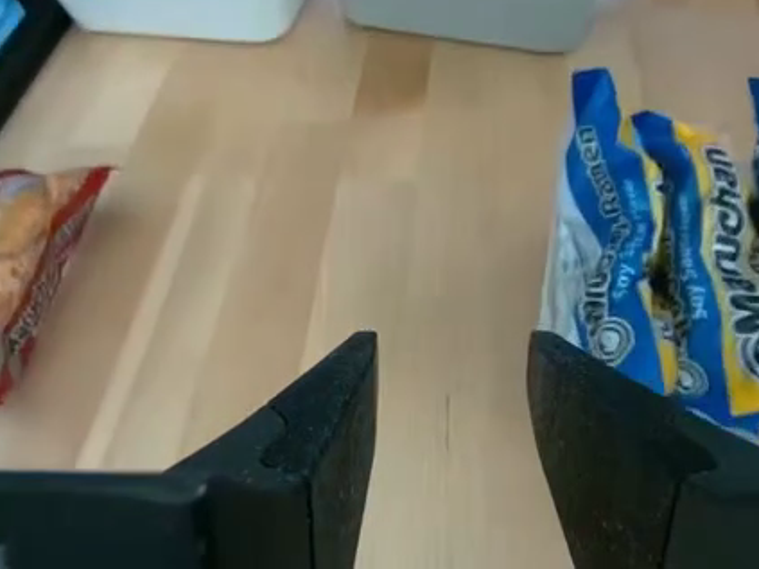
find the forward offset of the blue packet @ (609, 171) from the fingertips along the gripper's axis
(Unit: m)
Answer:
Roughly 0.106 m
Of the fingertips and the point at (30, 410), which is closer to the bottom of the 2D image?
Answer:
The point at (30, 410)
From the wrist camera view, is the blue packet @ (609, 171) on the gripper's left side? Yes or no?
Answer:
No
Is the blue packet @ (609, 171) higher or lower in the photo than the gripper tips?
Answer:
Higher
